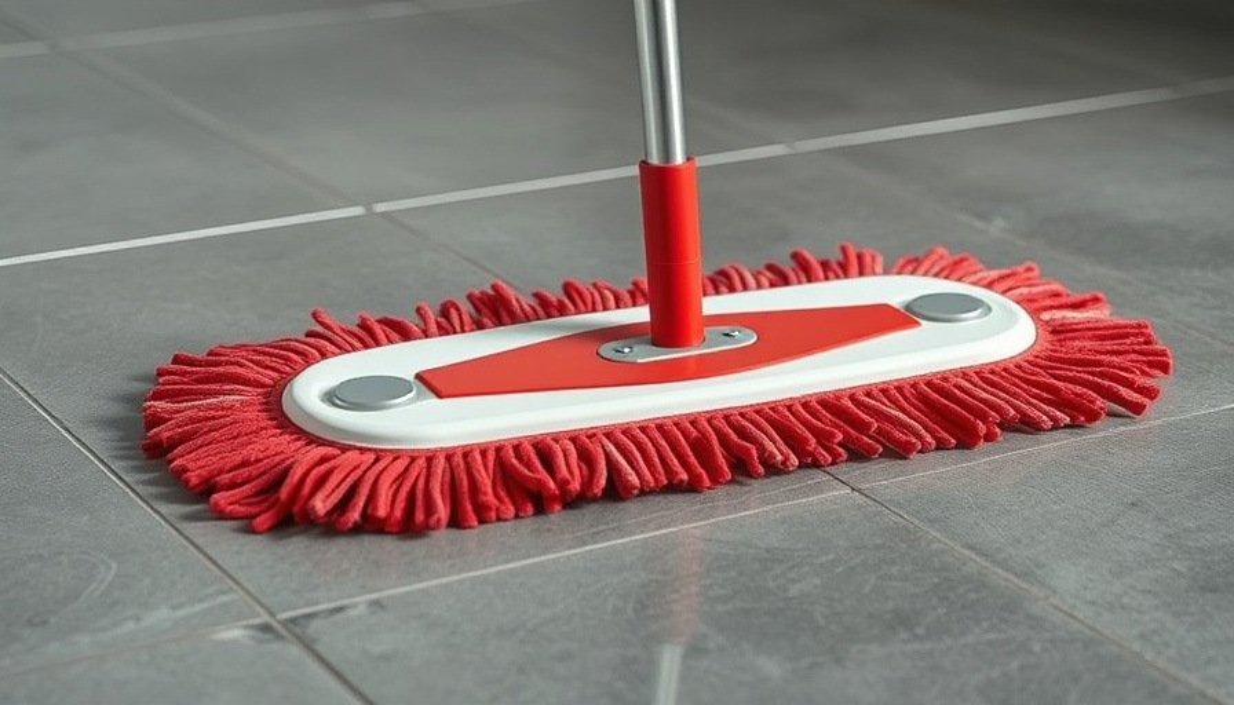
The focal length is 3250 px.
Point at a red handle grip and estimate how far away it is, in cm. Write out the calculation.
Position in the image: (672, 252)
Edges: (667, 164), (678, 346)
Size in the image = √((678 − 667)² + (346 − 164)²) = 182 px
Actual size ≈ 9.4 cm
Distance from the camera = focal length × actual size ÷ size in the image = 3250 × 9.4 ÷ 182 = 167.9 cm
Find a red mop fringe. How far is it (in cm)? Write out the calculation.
Position in the image: (624, 457)
Edges: (149, 450), (1168, 354)
Size in the image = √((1168 − 149)² + (450 − 354)²) = 1024 px
Actual size ≈ 51.4 cm
Distance from the camera = focal length × actual size ÷ size in the image = 3250 × 51.4 ÷ 1024 = 163.1 cm
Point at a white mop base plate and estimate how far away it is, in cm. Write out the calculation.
Position in the image: (652, 397)
Edges: (288, 413), (1032, 320)
Size in the image = √((1032 − 288)² + (413 − 320)²) = 750 px
Actual size ≈ 38.3 cm
Distance from the camera = focal length × actual size ÷ size in the image = 3250 × 38.3 ÷ 750 = 166.0 cm
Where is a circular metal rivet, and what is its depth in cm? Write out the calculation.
Position in the image: (373, 393)
Edges: (331, 397), (415, 390)
Size in the image = √((415 − 331)² + (397 − 390)²) = 84 px
Actual size ≈ 4.2 cm
Distance from the camera = focal length × actual size ÷ size in the image = 3250 × 4.2 ÷ 84 = 162.5 cm
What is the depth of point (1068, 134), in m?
2.321
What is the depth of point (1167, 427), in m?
1.671
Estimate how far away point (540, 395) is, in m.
1.637
